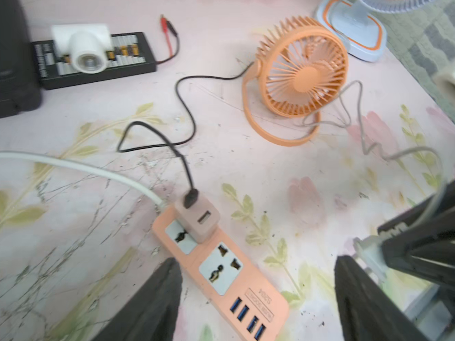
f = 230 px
How big is the sideways gap from the hand to the peach power strip @ x=231, y=281, and which way?
26 mm left
gripper pushed 30 mm where it points... still short of the peach power strip @ x=231, y=281?
yep
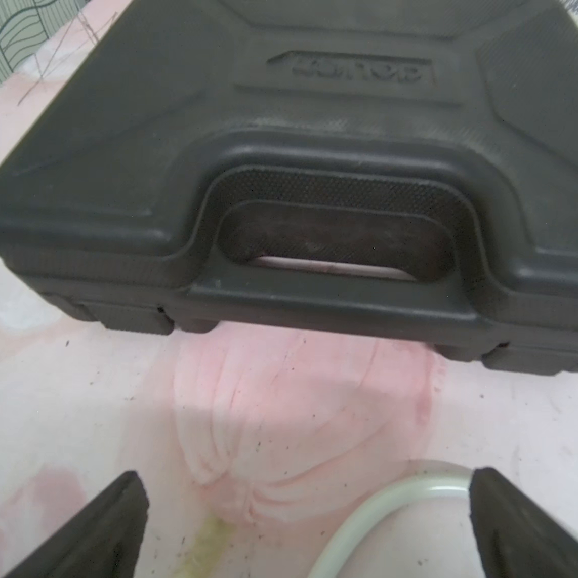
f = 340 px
How big is the sideways gap from the hand to the black tool case @ x=424, y=137, and which way?
39 mm right
gripper pushed 90 mm where it points... still short of the black tool case @ x=424, y=137?
nope
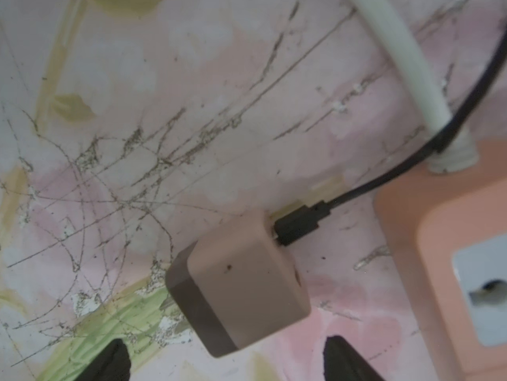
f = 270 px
How big is the sideways gap from the hand to the dull pink adapter block @ x=493, y=231, and which way?
75 mm right
